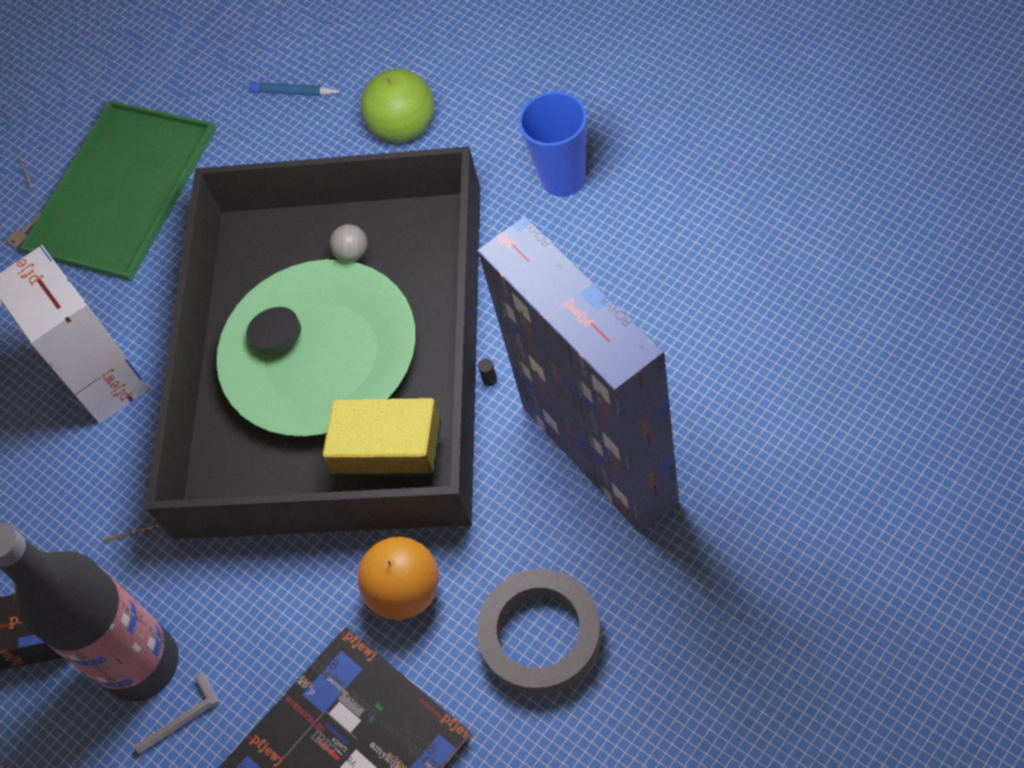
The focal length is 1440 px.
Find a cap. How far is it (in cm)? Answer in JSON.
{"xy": [273, 330], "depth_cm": 148.9}
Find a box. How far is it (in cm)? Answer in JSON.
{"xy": [584, 372], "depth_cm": 115.4}
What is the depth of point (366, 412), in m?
1.38
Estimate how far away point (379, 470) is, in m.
1.37
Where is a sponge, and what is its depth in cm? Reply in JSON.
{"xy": [382, 438], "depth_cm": 136.2}
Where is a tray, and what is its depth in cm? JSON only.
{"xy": [120, 189], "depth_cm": 164.7}
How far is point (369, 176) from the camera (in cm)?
154.9
